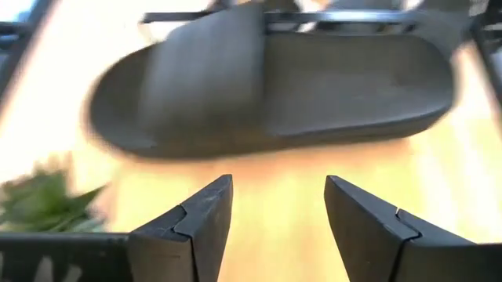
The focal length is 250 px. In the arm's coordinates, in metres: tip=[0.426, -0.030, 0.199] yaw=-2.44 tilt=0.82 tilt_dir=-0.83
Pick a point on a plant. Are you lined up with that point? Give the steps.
Plant: pixel (41, 208)
Where the gripper would land, going straight down: (270, 240)
Offset right in the picture ~ -0.200 m
Offset up in the picture ~ 0.014 m
Picture right, in the arm's axes = (cos(yaw), sin(yaw)) = (cos(-2.44), sin(-2.44)) = (-0.764, -0.645)
Picture up, in the arm's axes = (-sin(yaw), cos(yaw)) = (0.645, -0.764)
Move = offset right * picture right + offset up * picture up = -0.200 * (-0.764, -0.645) + 0.014 * (0.645, -0.764) = (0.162, 0.118) m
Target = tip + move = (0.426, -0.030) + (0.162, 0.118) = (0.588, 0.088) m
Length of the move = sqrt(0.162**2 + 0.118**2) = 0.200 m
Lined up (within 0.02 m)? 0.200 >= 0.02, so no
